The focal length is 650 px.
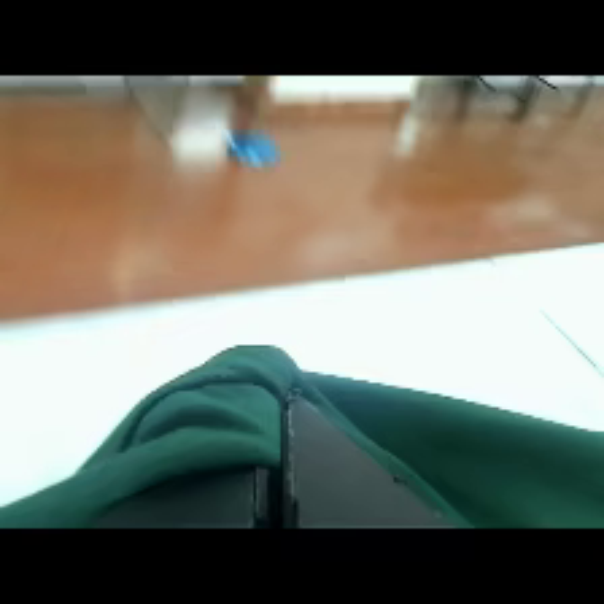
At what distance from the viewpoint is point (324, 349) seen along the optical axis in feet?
2.787

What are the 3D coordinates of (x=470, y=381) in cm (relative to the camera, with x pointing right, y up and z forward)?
(25.5, -9.3, 87.4)

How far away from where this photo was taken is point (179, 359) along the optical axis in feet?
2.541

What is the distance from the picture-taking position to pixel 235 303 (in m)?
0.870

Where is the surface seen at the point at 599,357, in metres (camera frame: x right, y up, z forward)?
(0.483, -0.068, 0.983)

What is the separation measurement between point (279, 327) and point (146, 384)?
201mm

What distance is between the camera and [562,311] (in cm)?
104.9

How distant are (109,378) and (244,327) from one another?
0.623ft

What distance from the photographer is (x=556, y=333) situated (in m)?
1.005

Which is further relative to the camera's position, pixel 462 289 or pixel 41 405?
pixel 462 289

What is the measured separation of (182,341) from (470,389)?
38.5 centimetres

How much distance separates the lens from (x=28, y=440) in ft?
2.117

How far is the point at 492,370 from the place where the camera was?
2.958ft

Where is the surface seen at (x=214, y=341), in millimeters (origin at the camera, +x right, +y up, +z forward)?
(-84, -36, 808)

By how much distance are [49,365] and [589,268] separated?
37.09 inches

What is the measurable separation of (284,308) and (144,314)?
7.48 inches

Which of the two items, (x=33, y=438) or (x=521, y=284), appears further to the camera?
(x=521, y=284)

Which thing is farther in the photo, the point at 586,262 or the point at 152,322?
the point at 586,262

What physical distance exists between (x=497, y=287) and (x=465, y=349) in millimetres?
191

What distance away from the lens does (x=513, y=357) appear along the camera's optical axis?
36.73 inches

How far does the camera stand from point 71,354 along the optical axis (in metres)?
0.741
